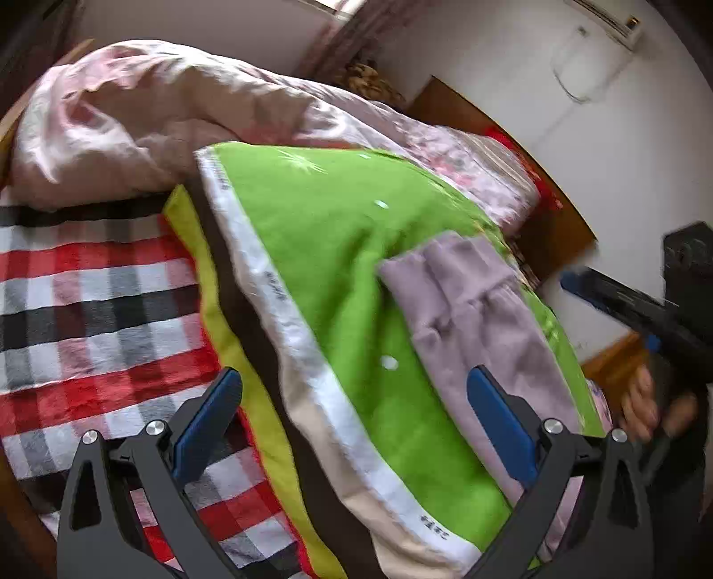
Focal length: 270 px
Q: Estimate how far from the lens the green blanket at pixel [338, 232] is.
A: 21.9 cm
Q: Estimate how far from the lens the lilac pants at pixel [472, 311] is.
A: 21.5 cm
Q: Estimate how far from the lens the pink quilt at pixel [156, 116] is.
A: 26.2 cm
